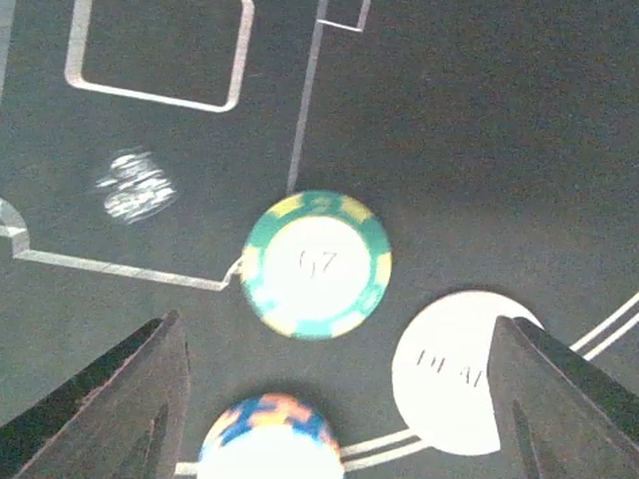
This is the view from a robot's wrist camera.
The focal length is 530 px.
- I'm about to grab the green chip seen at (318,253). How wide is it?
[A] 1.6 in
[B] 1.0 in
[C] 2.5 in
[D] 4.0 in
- [A]
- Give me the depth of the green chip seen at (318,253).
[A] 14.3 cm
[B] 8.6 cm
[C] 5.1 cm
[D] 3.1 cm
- [A]
